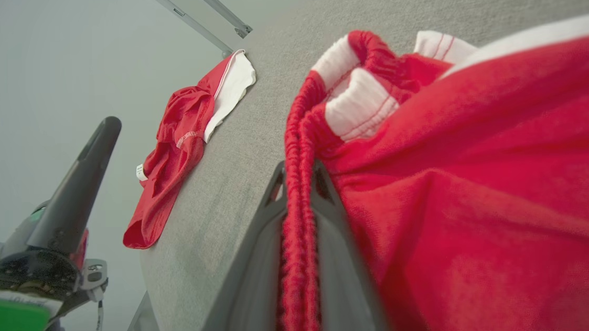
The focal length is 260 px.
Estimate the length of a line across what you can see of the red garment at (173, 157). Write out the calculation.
True size: about 32.2 cm
Edge pixels: (137, 248), (207, 74)
Size in the image = sqrt((207 - 137)^2 + (248 - 74)^2) = 188 px
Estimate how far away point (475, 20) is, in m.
0.16
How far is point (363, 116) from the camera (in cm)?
10.4
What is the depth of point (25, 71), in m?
0.67
